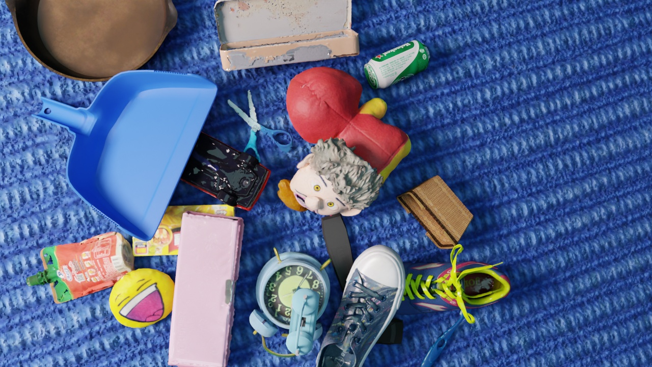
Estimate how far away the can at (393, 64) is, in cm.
76.1
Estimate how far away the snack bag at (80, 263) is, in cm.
69.7
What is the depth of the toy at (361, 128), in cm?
72.7
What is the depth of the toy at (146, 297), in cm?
69.4
